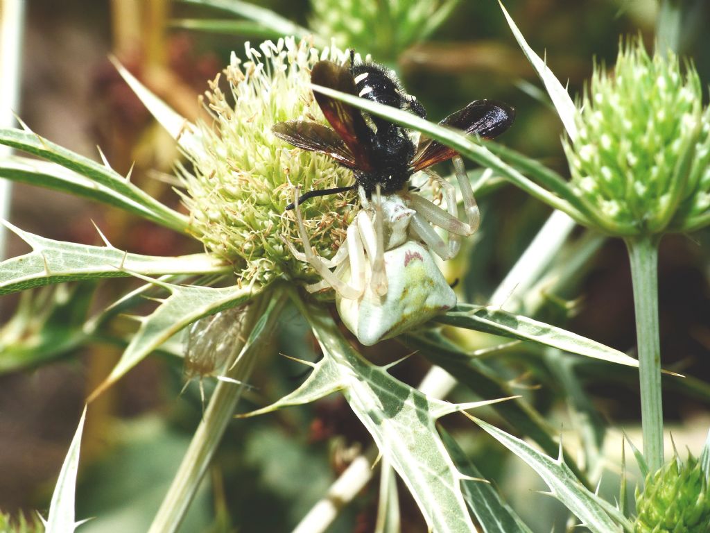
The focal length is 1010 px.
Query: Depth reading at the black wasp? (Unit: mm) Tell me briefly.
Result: Approximately 54 millimeters.
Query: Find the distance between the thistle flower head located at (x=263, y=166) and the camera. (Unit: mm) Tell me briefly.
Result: The depth is 59 millimeters.
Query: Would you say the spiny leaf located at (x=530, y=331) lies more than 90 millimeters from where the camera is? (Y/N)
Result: N
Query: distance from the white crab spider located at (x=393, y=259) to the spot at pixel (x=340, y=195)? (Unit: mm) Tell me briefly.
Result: 8 millimeters or so.
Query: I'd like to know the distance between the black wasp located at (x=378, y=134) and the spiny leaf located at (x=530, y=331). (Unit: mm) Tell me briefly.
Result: Looks like 13 millimeters.
